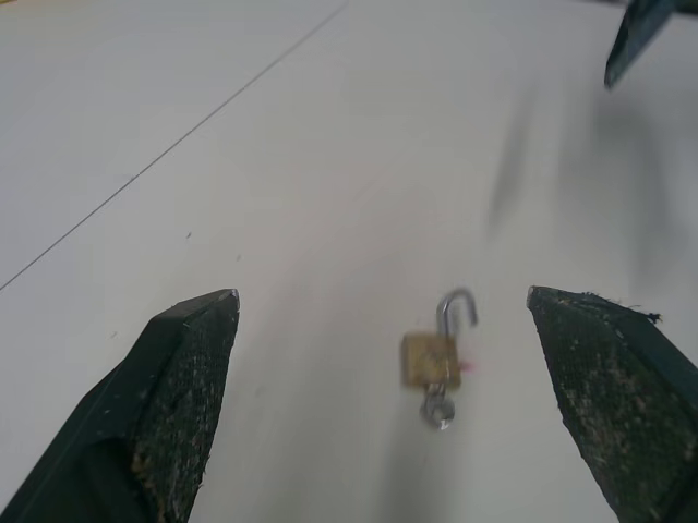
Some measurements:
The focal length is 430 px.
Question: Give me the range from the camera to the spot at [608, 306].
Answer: 0.081 meters.

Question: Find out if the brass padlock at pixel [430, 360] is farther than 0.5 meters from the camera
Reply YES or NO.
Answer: NO.

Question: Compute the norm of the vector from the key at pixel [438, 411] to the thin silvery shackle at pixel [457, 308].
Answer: 0.052 meters.

